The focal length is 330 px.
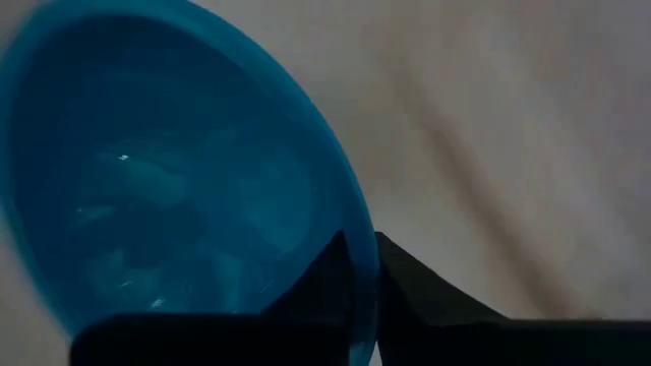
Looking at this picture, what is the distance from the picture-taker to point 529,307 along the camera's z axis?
0.150 m

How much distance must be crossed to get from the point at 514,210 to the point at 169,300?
0.153 m

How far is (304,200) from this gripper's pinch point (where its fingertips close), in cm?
2.9

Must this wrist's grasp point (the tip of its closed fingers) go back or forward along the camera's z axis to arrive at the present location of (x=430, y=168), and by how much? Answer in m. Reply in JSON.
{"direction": "forward", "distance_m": 0.036}

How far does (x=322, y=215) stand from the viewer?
126 millimetres

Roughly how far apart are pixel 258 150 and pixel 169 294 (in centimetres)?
7.3

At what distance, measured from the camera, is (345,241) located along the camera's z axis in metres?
0.092

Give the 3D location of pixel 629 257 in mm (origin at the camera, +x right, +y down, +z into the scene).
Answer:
(129, 31, 140)

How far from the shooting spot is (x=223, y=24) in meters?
0.144

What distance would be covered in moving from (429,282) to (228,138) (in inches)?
3.62

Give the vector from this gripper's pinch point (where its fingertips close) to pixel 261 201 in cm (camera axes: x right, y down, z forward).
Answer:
(-3.6, -1.2, 2.1)

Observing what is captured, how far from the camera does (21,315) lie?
197 millimetres

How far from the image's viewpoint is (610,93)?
13.0cm

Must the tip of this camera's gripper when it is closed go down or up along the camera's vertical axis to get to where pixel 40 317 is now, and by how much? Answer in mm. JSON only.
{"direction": "down", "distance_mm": 61}

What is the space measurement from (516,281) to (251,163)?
128 millimetres

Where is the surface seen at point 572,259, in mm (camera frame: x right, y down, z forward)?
(107, 33, 143)

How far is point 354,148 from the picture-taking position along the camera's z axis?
0.149m

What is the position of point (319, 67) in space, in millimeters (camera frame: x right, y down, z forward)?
(-3, -51, 145)

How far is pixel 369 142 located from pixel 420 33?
0.050m

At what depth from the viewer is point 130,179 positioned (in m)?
0.133

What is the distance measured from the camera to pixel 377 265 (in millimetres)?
81

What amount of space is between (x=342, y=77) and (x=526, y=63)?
0.246 ft
